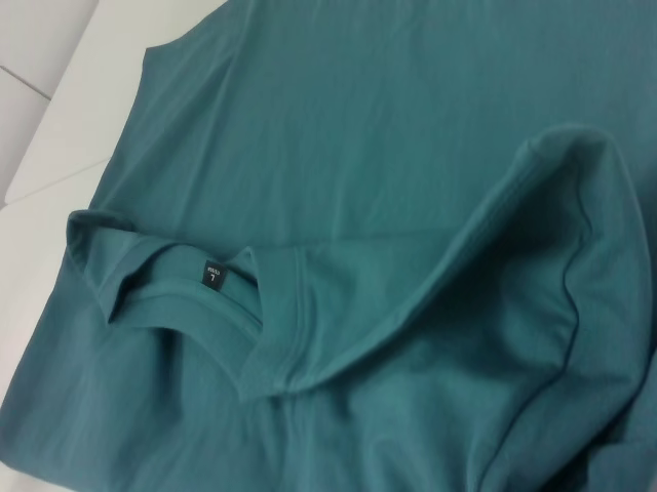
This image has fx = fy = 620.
What's the extra depth of the spot at (39, 294) beyond the spot at (312, 350) (inches)? Reply in plain English. Relative to the spot at (312, 350), the spot at (39, 294) is further back by 11.3 inches.
So how much further back is the spot at (61, 121) than the shirt at (358, 123), then (inches)? Reply in plain English. The range offset of the spot at (61, 121) beyond the shirt at (358, 123) is 18.5 inches.
Would you say the spot at (325, 328) is behind the spot at (197, 376), depth-wise, from the camera's view? Nope
Give me the difference in range between the spot at (374, 29) and the spot at (406, 114), the first being farther. I need it in inches. Reply in plain English. In this image, the spot at (374, 29) is behind the spot at (406, 114) by roughly 2.4 inches.
